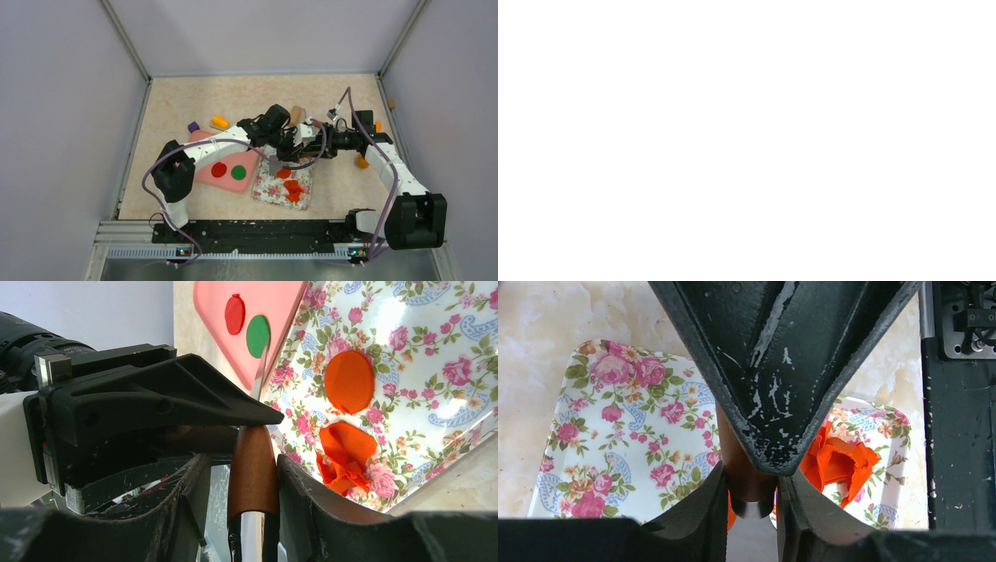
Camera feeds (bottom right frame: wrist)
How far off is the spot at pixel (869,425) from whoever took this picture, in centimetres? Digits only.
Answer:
28.9
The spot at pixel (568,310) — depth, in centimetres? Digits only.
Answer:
27.5
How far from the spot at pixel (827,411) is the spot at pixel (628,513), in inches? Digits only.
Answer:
9.1
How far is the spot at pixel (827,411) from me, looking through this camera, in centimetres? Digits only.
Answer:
8.4
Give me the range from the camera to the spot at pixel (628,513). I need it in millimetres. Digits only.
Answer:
264
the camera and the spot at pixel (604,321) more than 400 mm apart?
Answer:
No
